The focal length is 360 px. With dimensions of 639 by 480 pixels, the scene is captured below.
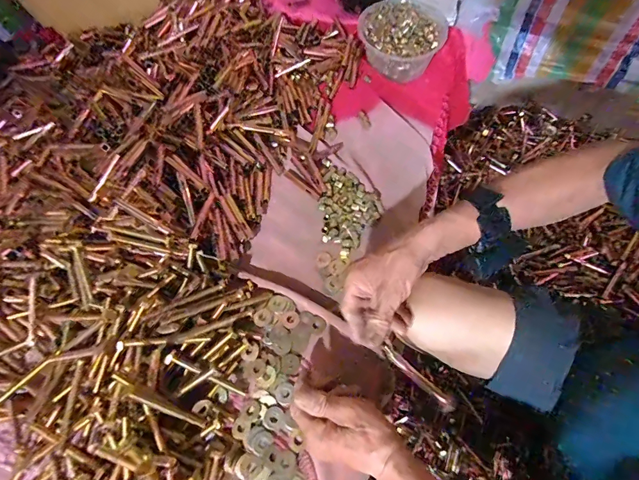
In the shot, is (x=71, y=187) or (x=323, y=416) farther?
(x=71, y=187)

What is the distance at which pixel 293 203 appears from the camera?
1.963ft

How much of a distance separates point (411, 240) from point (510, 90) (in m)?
0.946

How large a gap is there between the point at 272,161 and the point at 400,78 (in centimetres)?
29.6

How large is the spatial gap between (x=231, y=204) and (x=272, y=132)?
161mm

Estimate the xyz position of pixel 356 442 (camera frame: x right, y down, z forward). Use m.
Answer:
(0.040, 0.210, 0.383)

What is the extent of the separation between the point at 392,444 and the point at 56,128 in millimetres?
751

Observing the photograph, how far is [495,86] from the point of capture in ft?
3.470

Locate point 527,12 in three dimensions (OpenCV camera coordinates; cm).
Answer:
(50.7, -55.3, 81.3)

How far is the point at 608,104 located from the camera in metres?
0.928

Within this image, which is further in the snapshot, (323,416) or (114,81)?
(114,81)

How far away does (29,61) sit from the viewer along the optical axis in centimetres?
81.6

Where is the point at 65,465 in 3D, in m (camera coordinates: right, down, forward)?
(-0.279, 0.248, 0.430)

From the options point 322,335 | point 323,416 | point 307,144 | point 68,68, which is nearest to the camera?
point 323,416

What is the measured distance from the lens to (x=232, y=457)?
441 millimetres

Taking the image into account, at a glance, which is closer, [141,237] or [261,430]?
[261,430]

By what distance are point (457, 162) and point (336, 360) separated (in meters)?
0.715

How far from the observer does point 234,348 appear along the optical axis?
1.580ft

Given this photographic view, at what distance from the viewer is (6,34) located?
0.870m

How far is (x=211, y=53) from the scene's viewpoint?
2.110 ft

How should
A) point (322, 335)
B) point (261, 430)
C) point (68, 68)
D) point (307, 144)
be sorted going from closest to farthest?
point (261, 430) → point (322, 335) → point (307, 144) → point (68, 68)

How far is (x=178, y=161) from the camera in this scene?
57.0 centimetres

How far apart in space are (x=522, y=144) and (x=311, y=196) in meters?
0.769
